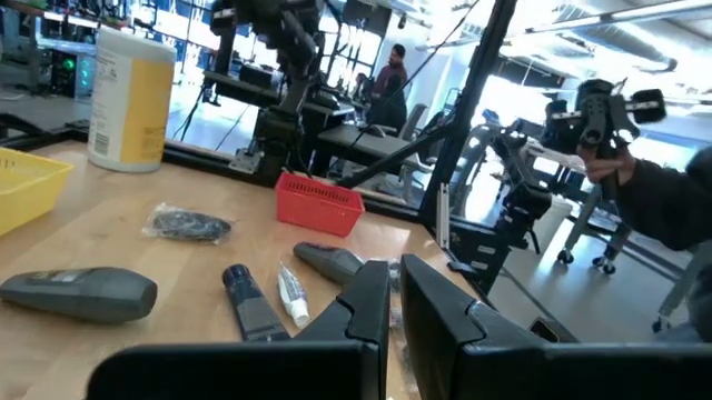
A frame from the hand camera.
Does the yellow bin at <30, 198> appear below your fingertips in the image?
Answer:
No.
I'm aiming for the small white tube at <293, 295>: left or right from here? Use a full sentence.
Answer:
To grasp the small white tube at <293, 295>, the jaws have to slide left.
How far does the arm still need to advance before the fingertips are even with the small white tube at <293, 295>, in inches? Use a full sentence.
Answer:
The fingertips would come level with the small white tube at <293, 295> after a forward move of 9.2 in.
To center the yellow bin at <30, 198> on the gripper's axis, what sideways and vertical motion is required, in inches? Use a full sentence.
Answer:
Move the gripper 13.9 in to the left and 2.6 in down.
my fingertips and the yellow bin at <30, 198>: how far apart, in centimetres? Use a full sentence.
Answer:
The gap from the gripper tips to the yellow bin at <30, 198> is around 43.9 cm.
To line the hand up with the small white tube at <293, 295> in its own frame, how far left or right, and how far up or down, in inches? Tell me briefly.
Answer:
Shift 3.2 in to the left and 6.6 in down.
